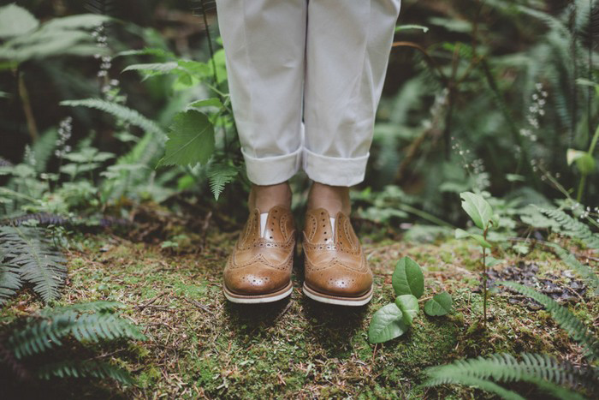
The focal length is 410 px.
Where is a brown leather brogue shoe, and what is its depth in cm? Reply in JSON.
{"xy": [262, 259], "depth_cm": 60.9}
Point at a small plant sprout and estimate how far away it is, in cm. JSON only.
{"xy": [484, 226], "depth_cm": 56.0}
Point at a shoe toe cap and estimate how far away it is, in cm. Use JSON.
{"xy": [255, 280], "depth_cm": 57.8}
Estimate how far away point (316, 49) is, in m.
0.592
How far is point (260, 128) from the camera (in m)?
0.628
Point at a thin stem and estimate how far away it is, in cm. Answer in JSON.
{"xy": [484, 278], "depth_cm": 59.2}
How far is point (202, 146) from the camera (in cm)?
66.2
